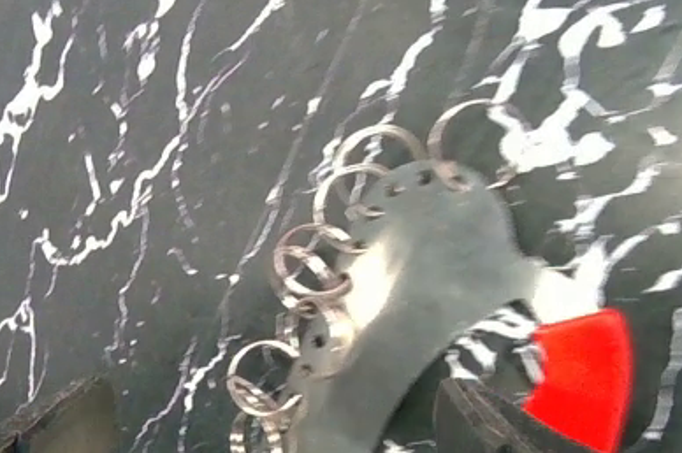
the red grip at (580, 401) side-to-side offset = right by 7.2 centimeters
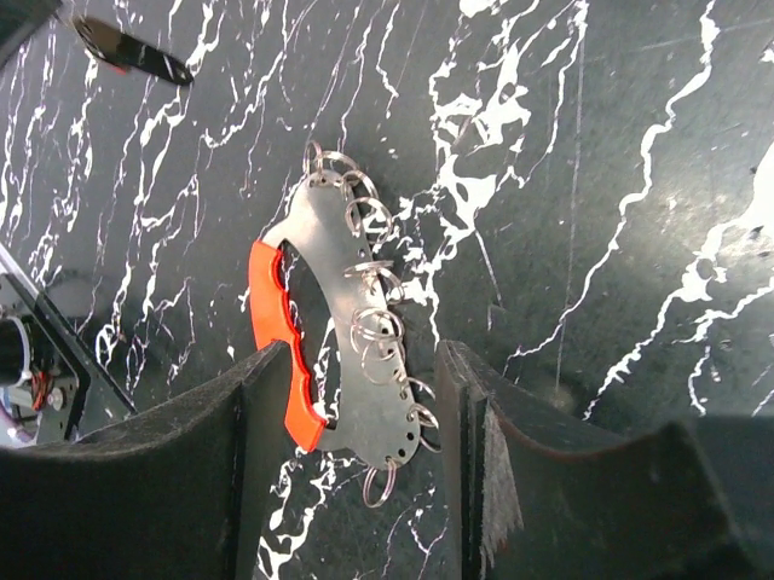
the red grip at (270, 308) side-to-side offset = left by 5.5 centimeters
